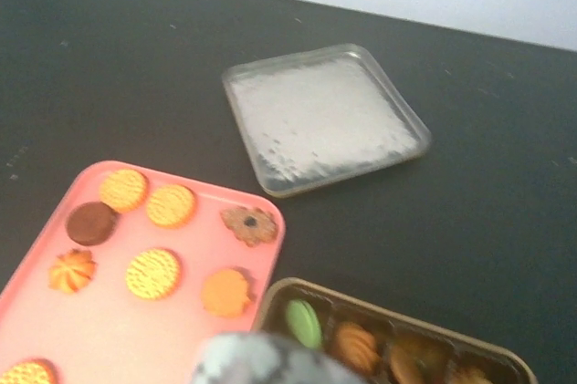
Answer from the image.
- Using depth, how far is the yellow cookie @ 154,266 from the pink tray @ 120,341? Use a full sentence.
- The vector from the yellow cookie @ 154,266 to the pink tray @ 120,341 has a length of 2.7 in.
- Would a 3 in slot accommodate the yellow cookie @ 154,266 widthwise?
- yes
